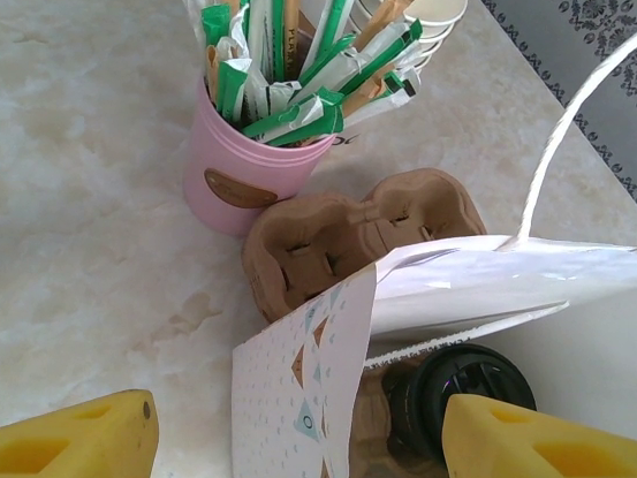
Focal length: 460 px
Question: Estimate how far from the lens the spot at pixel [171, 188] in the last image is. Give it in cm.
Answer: About 41.9 cm.

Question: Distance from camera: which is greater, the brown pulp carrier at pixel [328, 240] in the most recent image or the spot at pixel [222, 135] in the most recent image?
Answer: The brown pulp carrier at pixel [328, 240] in the most recent image.

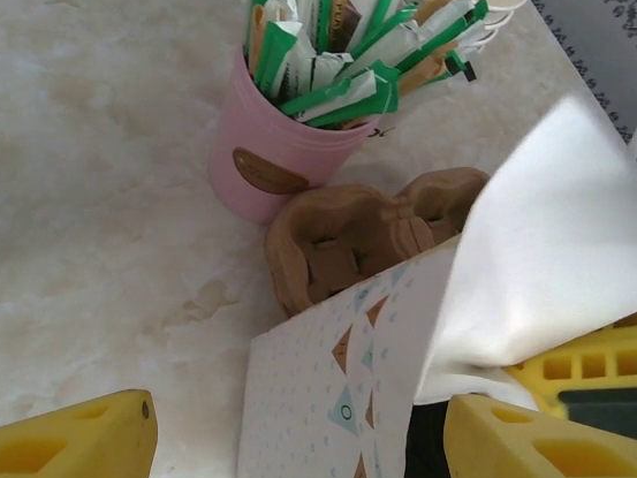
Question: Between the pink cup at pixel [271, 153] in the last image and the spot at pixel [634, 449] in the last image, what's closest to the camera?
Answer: The spot at pixel [634, 449] in the last image.

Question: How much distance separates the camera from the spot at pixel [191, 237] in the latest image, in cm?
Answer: About 37.9 cm.

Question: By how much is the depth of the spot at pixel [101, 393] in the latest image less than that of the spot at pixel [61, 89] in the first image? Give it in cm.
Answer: 9.9 cm.

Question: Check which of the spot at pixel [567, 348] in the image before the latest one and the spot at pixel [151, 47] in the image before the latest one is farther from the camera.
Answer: The spot at pixel [151, 47] in the image before the latest one.

